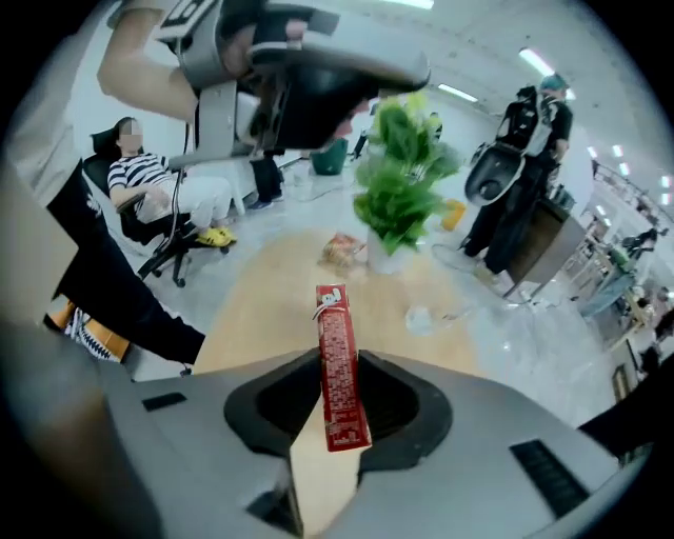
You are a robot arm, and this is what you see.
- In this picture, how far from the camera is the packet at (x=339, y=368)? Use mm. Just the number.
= 97
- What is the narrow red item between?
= The jaws of my gripper
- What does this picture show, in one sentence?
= It shows my gripper holding a slim red packet above a wooden table with a potted plant, in a bright room with several people.
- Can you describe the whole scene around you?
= My gripper is holding a narrow red packet with white lettering over a light wooden table, where a leafy green plant in a white pot stands beside a crinkly package. Another handheld gripper looms at the top of the view. In the bright white room behind, a person in a striped top sits on an office chair at the left, and someone in dark clothes and a cap stands at the right.
